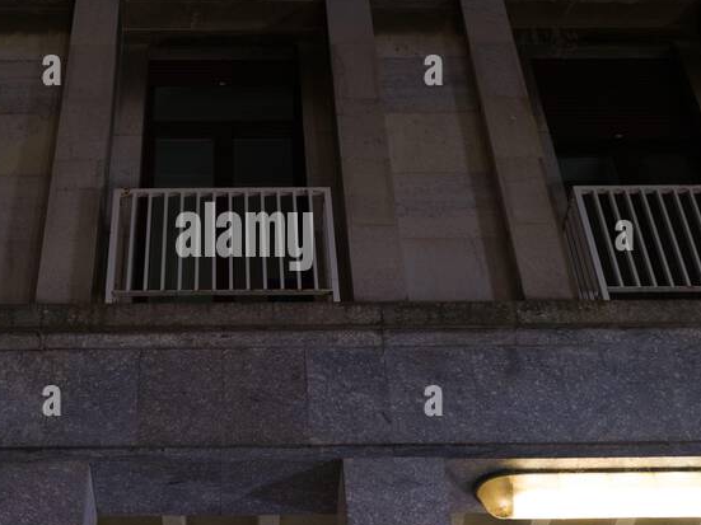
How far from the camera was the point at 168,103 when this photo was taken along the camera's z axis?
31.2ft

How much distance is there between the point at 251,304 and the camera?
7142 millimetres

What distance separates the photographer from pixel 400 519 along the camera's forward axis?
20.1ft

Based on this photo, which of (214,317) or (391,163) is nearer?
(214,317)

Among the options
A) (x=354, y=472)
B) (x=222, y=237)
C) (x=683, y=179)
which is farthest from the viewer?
(x=683, y=179)

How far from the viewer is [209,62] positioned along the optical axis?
9740 mm

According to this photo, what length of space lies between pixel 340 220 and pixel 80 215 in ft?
6.51

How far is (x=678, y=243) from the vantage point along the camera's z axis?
8.31m

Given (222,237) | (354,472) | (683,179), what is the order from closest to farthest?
(354,472), (222,237), (683,179)

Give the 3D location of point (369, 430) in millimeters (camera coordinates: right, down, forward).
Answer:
(107, 1024, 6432)

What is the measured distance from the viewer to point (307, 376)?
6.62 metres

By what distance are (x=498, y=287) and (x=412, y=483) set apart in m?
1.90

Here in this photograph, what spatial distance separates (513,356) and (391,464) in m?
1.11

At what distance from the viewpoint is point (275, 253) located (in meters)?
7.82

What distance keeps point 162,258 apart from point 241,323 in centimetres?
92

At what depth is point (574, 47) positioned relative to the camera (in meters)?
10.2

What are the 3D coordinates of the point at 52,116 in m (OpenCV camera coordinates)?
(-2.40, -1.18, 8.34)

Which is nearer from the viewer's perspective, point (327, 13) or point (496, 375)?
point (496, 375)

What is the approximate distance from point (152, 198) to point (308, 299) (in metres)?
1.53

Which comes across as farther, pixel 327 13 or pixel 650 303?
pixel 327 13

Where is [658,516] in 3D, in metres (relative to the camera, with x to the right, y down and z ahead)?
(1.89, 1.58, 6.73)

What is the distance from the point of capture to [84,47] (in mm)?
8687

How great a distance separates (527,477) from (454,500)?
47 centimetres
